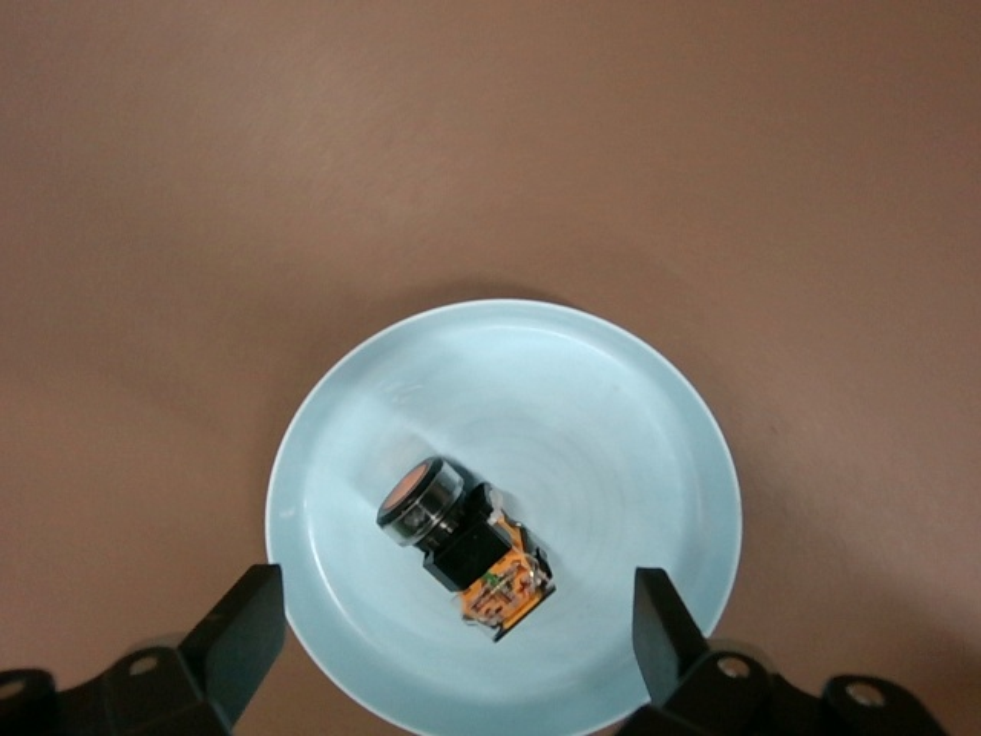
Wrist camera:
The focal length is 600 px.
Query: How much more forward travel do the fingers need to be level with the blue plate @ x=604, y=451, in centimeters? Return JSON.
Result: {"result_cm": 8.0}
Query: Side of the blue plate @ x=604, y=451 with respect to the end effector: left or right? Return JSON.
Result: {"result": "right"}
